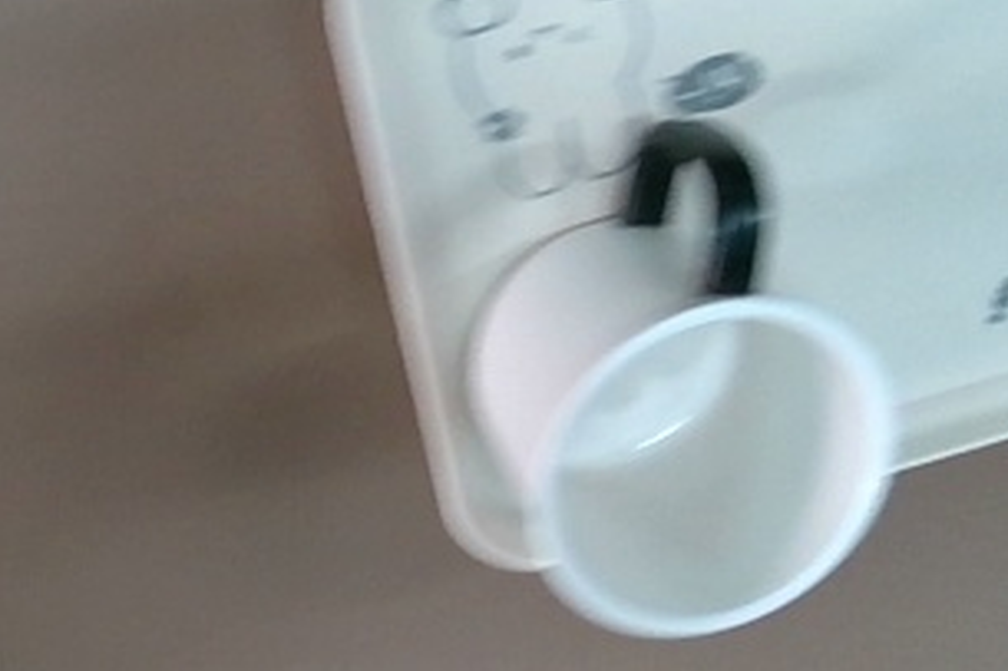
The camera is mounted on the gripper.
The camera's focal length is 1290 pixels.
> If a pan meant to centre the smooth black handle at pixel column 682, row 140 went the wrong way, which edge of the view would the smooth black handle at pixel column 682, row 140 drift toward, right or left?
Right
> Which side of the frame should the arm head for if it wants to avoid the smooth black handle at pixel column 682, row 140: left or right?
Left
